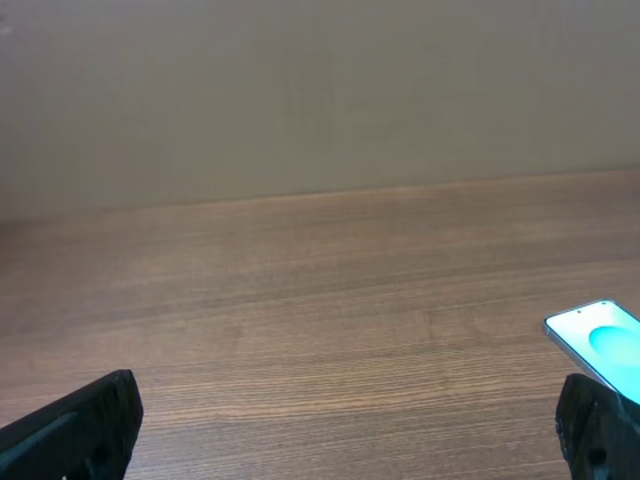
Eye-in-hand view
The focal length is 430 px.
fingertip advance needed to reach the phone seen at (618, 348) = 176mm
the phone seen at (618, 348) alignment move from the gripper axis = right: 190mm, then down: 135mm
